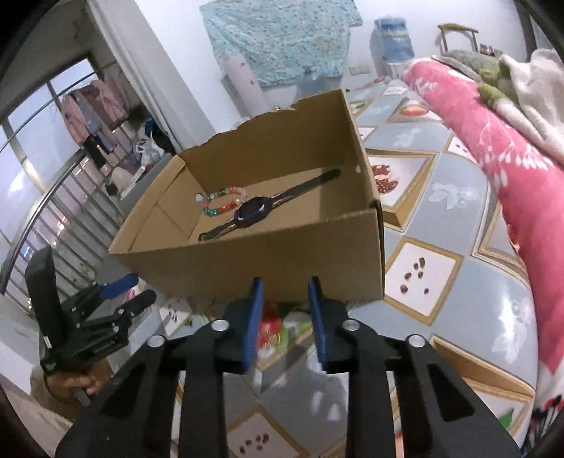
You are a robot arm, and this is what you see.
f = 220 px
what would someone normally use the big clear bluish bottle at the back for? it's normally used for holding drinking water.
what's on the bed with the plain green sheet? the sheet is pink with a white pattern, not plain green
Tell me the distance from the viewpoint to pixel column 168, row 142. In millimeters, please. 1568 millimetres
How far is the open cardboard box seen at column 247, row 261 from where the picture was taken (millimeters)? 145 millimetres
Tell me the distance between the open cardboard box seen at column 247, row 261 and the dark watch seen at column 252, row 211. In millimeters, please. 152 millimetres
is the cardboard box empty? no, it has things inside
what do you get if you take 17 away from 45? 45 minus 17 is 28.
Measured from the camera, is the dark watch seen at column 252, row 211 farther than pixel column 311, row 241? yes
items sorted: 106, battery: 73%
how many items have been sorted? 106 items have been sorted.
